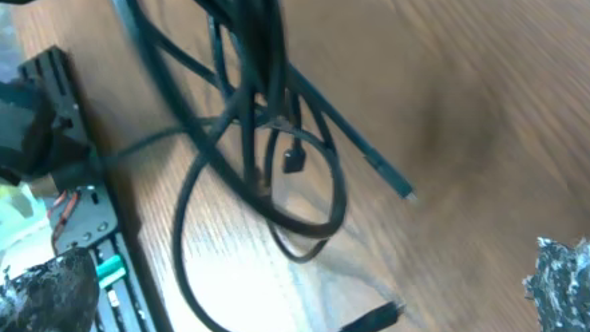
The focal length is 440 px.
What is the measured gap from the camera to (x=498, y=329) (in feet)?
1.194

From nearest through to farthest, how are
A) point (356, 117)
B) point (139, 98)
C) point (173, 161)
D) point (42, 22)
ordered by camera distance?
point (356, 117) → point (173, 161) → point (139, 98) → point (42, 22)

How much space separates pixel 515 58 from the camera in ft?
1.463

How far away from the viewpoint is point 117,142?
527 millimetres

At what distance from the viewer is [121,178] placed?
0.506m

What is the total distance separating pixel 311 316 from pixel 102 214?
0.240 metres

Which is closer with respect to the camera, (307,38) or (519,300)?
(519,300)

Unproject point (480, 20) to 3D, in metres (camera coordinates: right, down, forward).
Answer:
(0.209, -0.163, 0.472)

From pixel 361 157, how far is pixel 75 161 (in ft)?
1.012

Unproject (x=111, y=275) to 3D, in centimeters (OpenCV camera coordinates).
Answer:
(-18.2, 10.8, 44.2)

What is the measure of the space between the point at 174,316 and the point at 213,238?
3.19 inches

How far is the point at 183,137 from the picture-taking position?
0.507 metres

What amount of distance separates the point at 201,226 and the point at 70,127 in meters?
0.209

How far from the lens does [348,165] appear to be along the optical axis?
44.8 centimetres

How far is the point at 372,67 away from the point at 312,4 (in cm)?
12.6

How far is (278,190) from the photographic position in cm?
45.5

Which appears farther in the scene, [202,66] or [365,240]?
[202,66]

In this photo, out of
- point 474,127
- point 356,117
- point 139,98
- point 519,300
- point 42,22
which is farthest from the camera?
point 42,22

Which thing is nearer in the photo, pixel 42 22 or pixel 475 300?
pixel 475 300

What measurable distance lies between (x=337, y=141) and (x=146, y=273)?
0.240 m

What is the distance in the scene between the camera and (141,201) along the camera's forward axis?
1.607ft

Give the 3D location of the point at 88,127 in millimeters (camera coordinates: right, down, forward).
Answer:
(-250, -47, 531)

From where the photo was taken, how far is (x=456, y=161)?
42.3 centimetres
